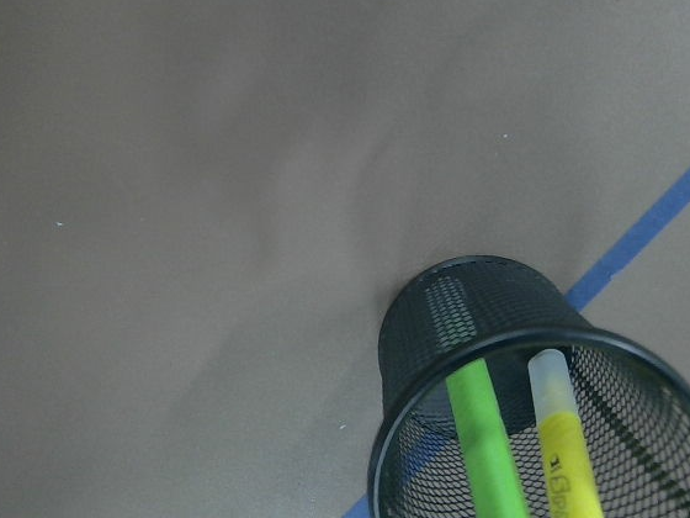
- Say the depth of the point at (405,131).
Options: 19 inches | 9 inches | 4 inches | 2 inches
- 9 inches
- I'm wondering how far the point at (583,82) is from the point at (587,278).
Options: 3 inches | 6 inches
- 3 inches
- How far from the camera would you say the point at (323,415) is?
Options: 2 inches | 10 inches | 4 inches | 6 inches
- 10 inches
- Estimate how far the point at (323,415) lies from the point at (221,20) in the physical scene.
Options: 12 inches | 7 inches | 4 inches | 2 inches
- 7 inches
